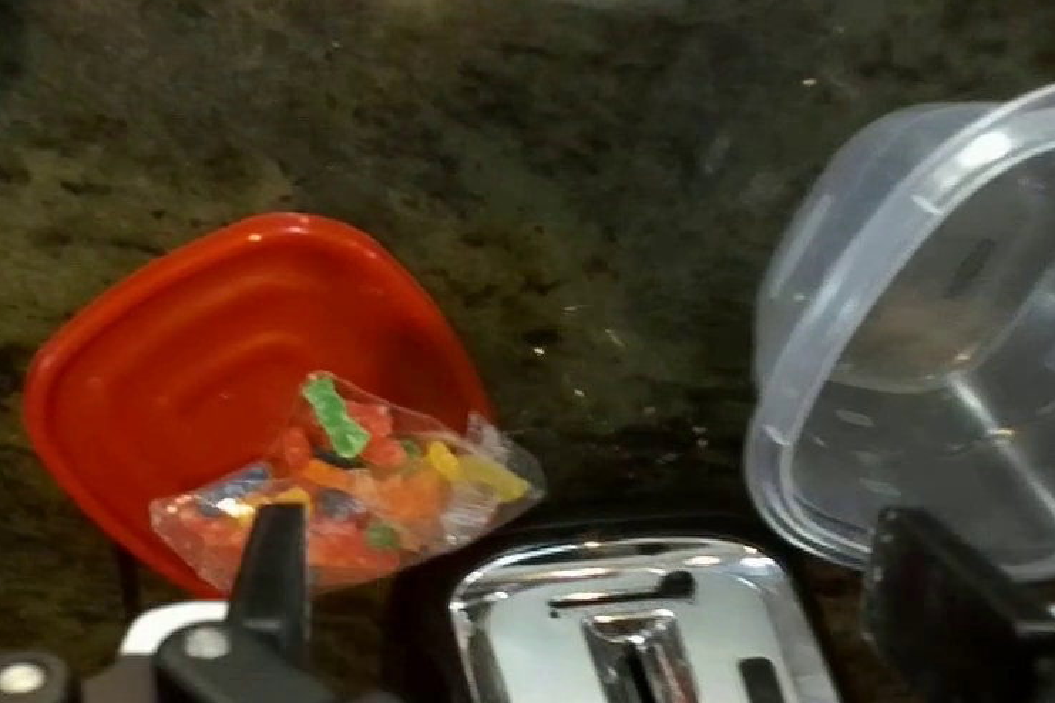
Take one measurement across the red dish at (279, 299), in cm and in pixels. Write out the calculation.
Actual size ≈ 15.3 cm
Edges: (73, 496), (413, 280)
Size in the image = √((413 − 73)² + (496 − 280)²) = 403 px
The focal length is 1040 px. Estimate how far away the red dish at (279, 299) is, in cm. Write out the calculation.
Distance = focal length × actual size ÷ size in the image = 1040 × 15.3 ÷ 403 = 39.5 cm
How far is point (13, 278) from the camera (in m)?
0.358
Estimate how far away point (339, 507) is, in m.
0.385
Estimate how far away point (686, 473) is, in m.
0.435
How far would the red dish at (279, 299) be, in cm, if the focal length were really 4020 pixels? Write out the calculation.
Distance = focal length × actual size ÷ size in the image = 4020 × 15.3 ÷ 403 = 152.6 cm
